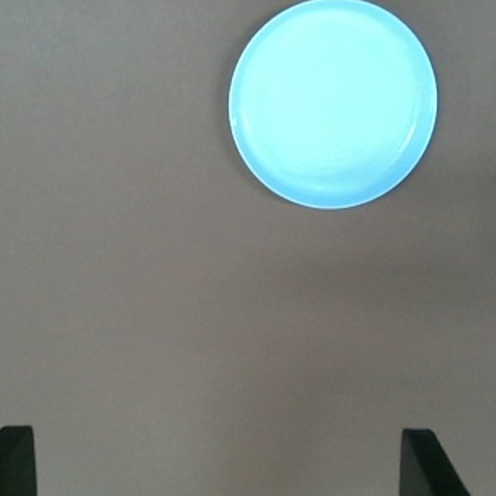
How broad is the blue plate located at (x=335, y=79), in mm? 185 millimetres.
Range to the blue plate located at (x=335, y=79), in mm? 560 millimetres.
